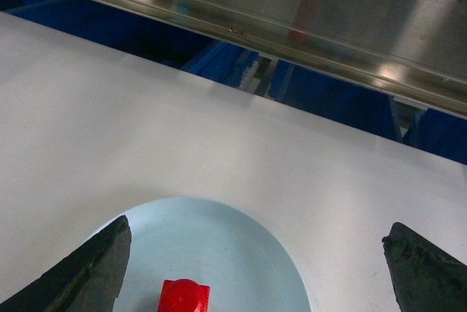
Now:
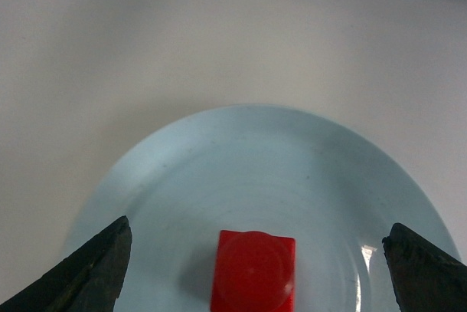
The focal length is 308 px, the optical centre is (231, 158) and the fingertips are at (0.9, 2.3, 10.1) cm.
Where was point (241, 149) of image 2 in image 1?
[183, 227]
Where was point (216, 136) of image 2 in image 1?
[166, 216]
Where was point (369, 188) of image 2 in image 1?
[264, 258]
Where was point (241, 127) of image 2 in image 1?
[185, 211]
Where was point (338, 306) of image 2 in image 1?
out of view
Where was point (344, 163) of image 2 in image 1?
[250, 241]
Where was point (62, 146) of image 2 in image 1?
[46, 214]
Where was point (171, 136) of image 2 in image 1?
[136, 214]
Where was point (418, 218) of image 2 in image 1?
[292, 280]
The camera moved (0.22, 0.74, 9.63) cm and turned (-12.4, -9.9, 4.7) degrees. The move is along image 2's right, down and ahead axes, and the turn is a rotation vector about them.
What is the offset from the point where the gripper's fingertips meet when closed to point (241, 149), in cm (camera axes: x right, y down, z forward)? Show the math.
Match in image 1: (183, 227)
Lens distortion: small
With the camera's turn undone = (183, 227) rotated by (12.4, 9.9, -4.7) degrees = (240, 160)
Parallax in y = 160 - 149 = 11 px
Pixels from centre = 160 - 158 = 2 px
Depth = (focal length · move down - pixels from centre · move ahead) / parallax = (308 · 0.74 - 2 · 9.63) / 11 = (227.92 - 19.26) / 11 = 208.66 / 11 = 19.0 cm
Right of the camera = (x - centre x) · depth / focal length = (241 - 231) · 19.0 / 308 = 0.6 cm
Down from the camera = (y - centre y) · depth / focal length = (149 - 158) · 19.0 / 308 = -0.6 cm
From the fingertips = (right, down, depth) - fingertips = (0.6, -0.6, 19.0) - (0.9, 2.3, 10.1) = (-0.3, -2.9, 8.9) cm
Between the fingers? no
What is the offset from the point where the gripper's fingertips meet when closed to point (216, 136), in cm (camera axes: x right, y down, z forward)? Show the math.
Match in image 1: (166, 216)
Lens distortion: small
With the camera's turn undone = (166, 216) rotated by (12.4, 9.9, -4.7) degrees = (223, 151)
Parallax in y = 151 - 136 = 15 px
Pixels from centre = 151 - 158 = -7 px
Depth = (focal length · move down - pixels from centre · move ahead) / parallax = (308 · 0.74 - (-7) · 9.63) / 15 = (227.92 - (-67.41)) / 15 = 295.33 / 15 = 19.7 cm
Right of the camera = (x - centre x) · depth / focal length = (216 - 231) · 19.7 / 308 = -1.0 cm
Down from the camera = (y - centre y) · depth / focal length = (136 - 158) · 19.7 / 308 = -1.4 cm
From the fingertips = (right, down, depth) - fingertips = (-1.0, -1.4, 19.7) - (0.9, 2.3, 10.1) = (-1.9, -3.7, 9.6) cm
Between the fingers? no
